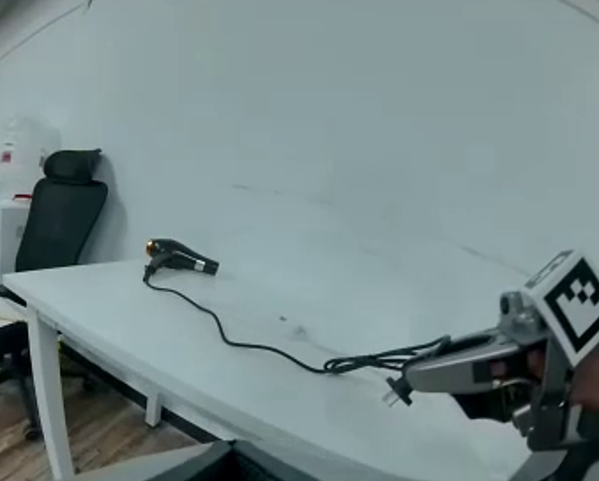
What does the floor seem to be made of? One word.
Wood
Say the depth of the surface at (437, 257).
About 30.6 inches.
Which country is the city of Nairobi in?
Kenya
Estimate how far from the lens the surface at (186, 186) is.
About 36.7 inches.
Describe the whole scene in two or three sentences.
A black hair dryer lies on a white table against a pale wall, with its cord running across to a gripper on the right. The gripper is at the plug end of the cord and has a black-and-white marker on it. A black office chair stands at the left, above a wood-look floor.
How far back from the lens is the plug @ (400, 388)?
About 9.0 inches.
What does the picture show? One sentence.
A gripper is at the plug end of a black hair dryer's cord on a white table, with an office chair nearby.
